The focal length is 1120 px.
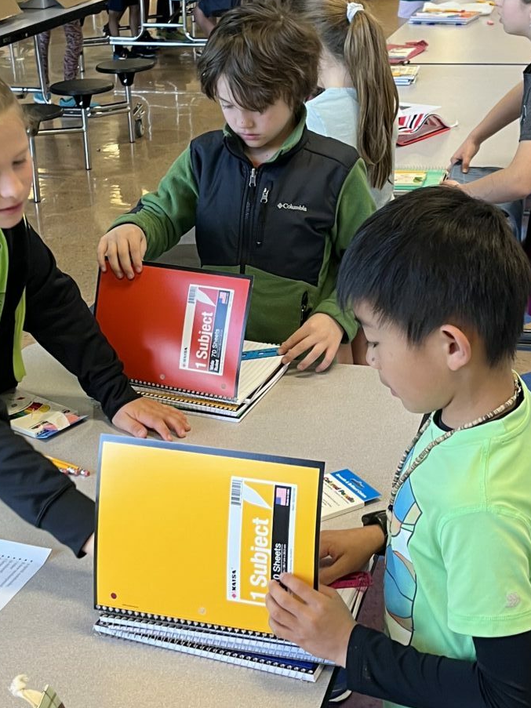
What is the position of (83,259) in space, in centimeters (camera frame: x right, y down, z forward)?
(-81, -42, 498)

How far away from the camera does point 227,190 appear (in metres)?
2.36

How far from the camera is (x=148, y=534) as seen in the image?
1419mm

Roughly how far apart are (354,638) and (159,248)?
1.25m

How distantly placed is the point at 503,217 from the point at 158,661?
69cm

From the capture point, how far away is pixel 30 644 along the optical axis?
1.46 meters

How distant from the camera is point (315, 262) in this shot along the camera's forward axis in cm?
235

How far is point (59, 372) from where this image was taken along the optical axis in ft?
7.20

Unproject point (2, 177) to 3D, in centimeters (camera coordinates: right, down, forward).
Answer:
(-40, -27, 168)

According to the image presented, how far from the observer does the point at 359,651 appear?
1.31m

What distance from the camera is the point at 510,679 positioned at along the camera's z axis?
1.23 m

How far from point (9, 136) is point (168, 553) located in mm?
703

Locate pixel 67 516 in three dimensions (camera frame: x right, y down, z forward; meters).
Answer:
(-0.28, 0.22, 1.58)

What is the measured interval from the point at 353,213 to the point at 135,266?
1.73 ft

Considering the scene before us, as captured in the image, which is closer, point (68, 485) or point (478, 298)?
point (478, 298)

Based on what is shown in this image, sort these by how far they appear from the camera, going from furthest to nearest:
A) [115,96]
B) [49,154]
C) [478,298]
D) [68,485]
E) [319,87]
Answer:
[115,96] > [49,154] > [319,87] > [68,485] > [478,298]

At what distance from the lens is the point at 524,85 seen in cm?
299

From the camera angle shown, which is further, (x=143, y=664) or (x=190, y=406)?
(x=190, y=406)

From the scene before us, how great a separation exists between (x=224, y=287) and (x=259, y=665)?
2.40 feet

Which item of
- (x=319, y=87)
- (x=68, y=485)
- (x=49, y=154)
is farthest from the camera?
(x=49, y=154)

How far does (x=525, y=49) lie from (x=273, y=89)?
324cm

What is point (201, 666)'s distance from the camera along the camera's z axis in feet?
4.65
